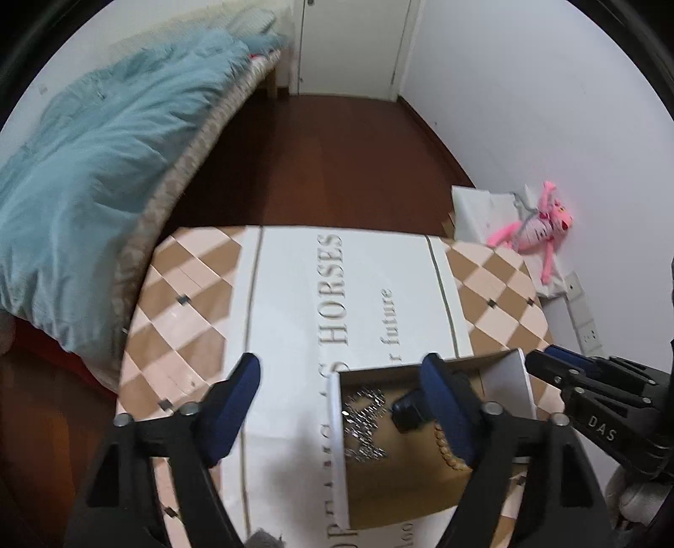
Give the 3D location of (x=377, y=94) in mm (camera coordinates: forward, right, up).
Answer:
(1772, 335, 1665)

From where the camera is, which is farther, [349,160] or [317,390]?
[349,160]

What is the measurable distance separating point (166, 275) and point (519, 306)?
477mm

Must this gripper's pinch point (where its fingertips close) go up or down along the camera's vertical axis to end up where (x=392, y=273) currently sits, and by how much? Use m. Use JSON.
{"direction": "up", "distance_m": 0.050}

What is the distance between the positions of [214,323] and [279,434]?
0.131 meters

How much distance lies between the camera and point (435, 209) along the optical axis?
1.085m

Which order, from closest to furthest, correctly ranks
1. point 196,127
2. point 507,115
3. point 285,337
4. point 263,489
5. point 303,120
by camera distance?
point 263,489, point 285,337, point 196,127, point 507,115, point 303,120

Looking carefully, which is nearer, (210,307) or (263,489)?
(263,489)

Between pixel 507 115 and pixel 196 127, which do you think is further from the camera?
pixel 507 115

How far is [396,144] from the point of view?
135.9cm

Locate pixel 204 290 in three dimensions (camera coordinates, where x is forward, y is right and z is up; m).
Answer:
(0.266, -0.153, -0.005)

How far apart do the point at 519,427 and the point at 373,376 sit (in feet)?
0.471

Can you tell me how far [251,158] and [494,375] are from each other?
131.8 centimetres

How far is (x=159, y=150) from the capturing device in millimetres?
312

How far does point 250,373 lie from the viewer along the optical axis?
0.320ft

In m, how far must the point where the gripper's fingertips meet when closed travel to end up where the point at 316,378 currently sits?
0.119

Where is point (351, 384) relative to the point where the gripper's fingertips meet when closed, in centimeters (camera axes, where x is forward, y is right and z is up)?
(8.9, 1.2, -5.3)

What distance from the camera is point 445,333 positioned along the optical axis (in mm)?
274

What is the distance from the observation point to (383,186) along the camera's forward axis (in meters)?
1.112

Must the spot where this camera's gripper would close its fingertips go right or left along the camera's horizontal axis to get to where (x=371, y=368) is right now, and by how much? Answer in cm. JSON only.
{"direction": "right", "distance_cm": 2.4}

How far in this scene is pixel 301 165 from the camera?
1.130 m

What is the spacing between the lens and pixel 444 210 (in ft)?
3.572

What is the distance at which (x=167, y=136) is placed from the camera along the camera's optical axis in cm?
32.3

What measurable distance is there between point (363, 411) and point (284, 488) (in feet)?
0.348

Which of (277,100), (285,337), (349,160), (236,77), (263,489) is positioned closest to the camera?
(263,489)

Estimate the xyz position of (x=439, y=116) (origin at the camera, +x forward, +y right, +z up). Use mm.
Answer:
(1292, 636, 1081)

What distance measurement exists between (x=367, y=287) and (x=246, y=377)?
21.4cm
